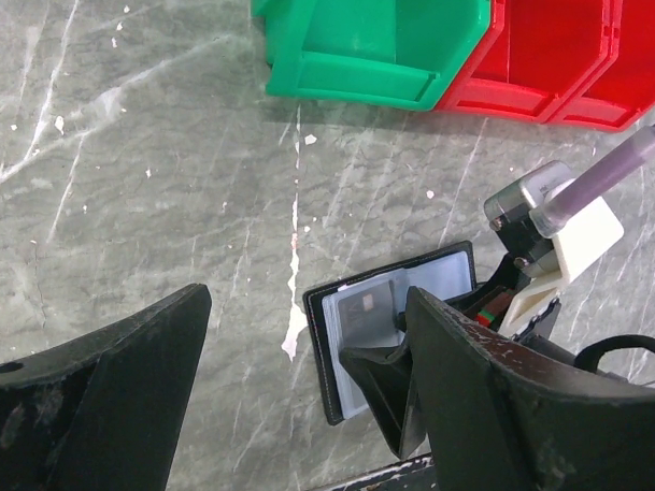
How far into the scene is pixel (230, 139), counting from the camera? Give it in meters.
Pixel (230, 139) sits about 0.259 m away.

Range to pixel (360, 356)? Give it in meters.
I'd estimate 0.264 m.

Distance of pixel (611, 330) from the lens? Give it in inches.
Somewhere near 19.1 in.

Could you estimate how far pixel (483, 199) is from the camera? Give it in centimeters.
Close to 36.7 cm.

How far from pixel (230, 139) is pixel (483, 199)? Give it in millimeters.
roughly 225 mm

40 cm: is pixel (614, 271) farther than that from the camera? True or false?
true

